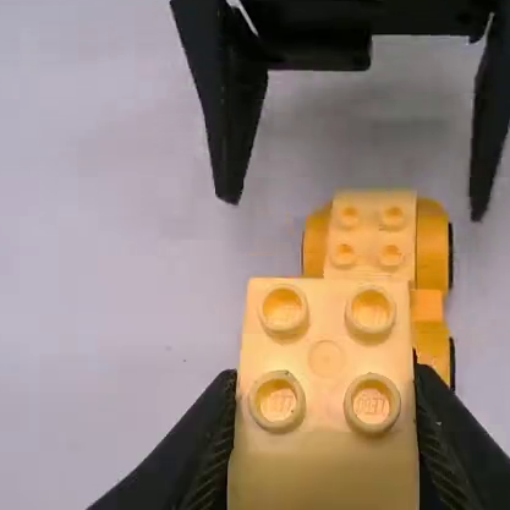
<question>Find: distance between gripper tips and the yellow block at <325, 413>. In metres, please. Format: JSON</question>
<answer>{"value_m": 0.013}</answer>
